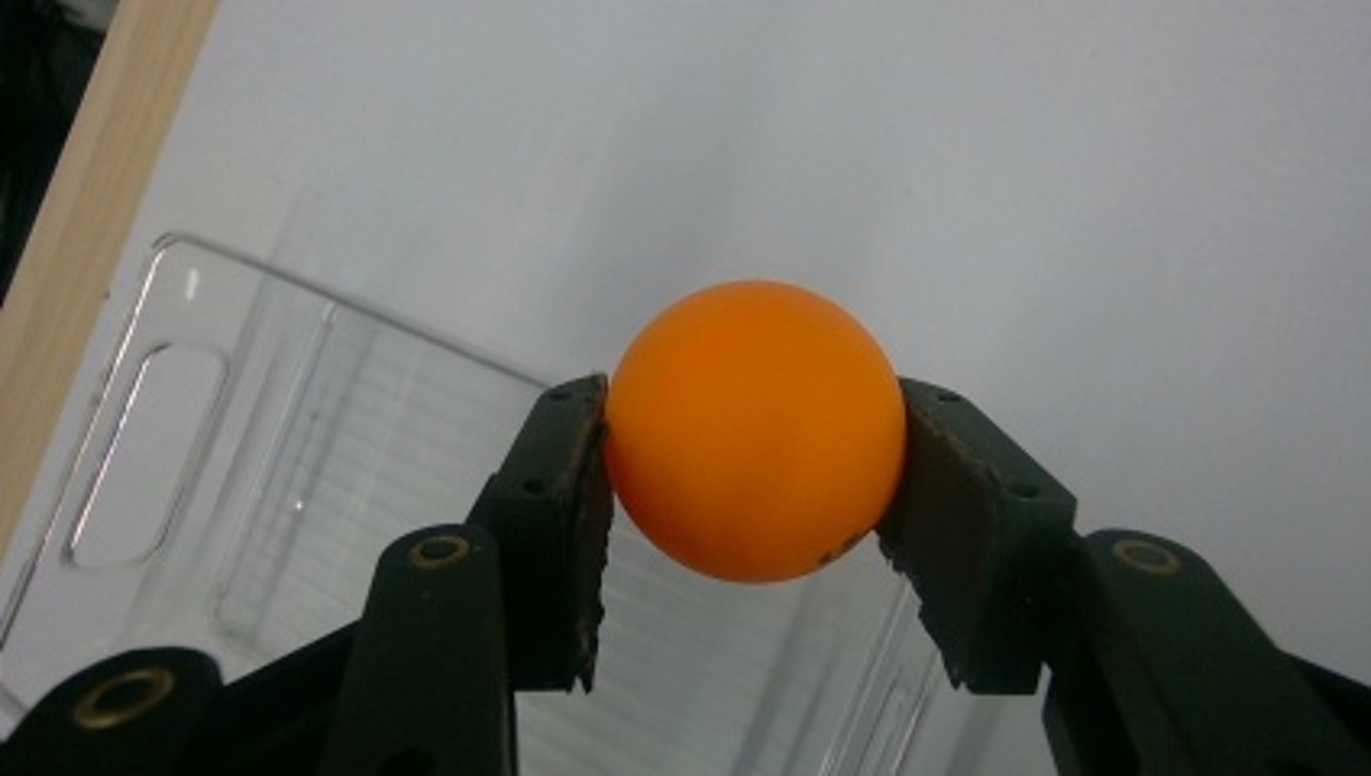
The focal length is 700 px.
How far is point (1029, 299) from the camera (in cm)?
22.9
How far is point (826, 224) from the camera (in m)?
0.25
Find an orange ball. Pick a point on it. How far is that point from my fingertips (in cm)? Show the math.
Where the fingertips would meet: at (745, 435), depth ≈ 11.4 cm
Orange ball: at (755, 412), depth ≈ 7.5 cm
Forward = object depth - fingertip depth = 7.5 - 11.4 = -3.9 cm
Right of the fingertips ≈ -0.2 cm
Down from the fingertips ≈ -0.5 cm
Total distance = sqrt(forward^2 + right^2 + down^2) = sqrt((-3.9)^2 + (-0.2)^2 + (-0.5)^2) = 3.9 cm
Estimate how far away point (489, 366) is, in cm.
27.6
